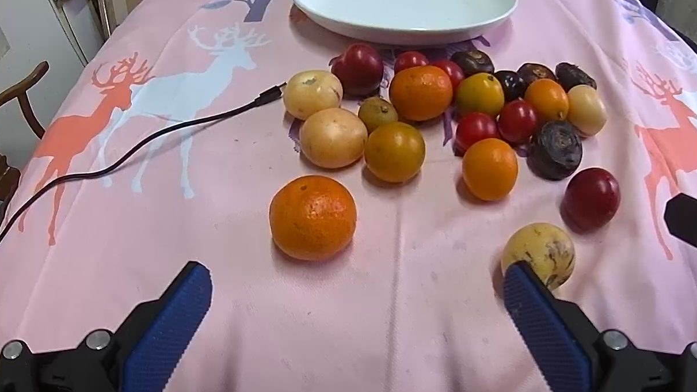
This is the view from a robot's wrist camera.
1. If you scanned the image starting at its left edge, which would you reach last, the big orange at (313, 217) or the yellow fruit at (540, 251)?
a: the yellow fruit
b: the big orange
a
2. An instruction says 'move ___ from the big orange at (313, 217) to reach the yellow fruit at (540, 251)' in the camera's view. Which word would make it wrong, left or right?
a: right
b: left
b
